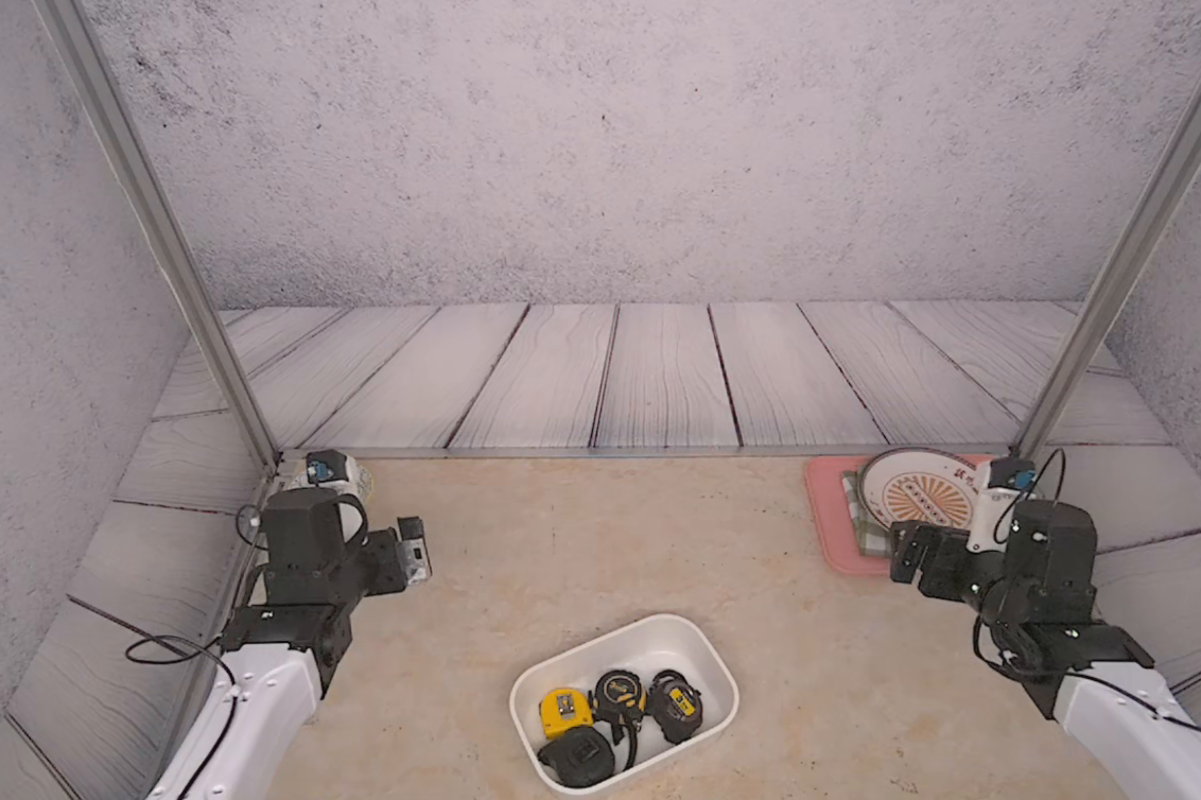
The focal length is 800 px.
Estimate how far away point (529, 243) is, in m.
1.02
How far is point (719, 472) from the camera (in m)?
1.22
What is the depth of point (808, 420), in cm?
123.8
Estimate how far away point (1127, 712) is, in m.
0.54
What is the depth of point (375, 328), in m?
1.11
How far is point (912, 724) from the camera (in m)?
0.94
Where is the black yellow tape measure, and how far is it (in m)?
(676, 708), 0.918 m
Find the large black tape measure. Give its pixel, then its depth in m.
(582, 755), 0.879 m
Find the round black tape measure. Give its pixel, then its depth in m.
(620, 697), 0.930 m
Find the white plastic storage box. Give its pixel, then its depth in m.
(666, 642), 0.968 m
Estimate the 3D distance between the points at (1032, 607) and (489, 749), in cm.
59.2
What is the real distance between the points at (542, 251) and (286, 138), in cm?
31.9
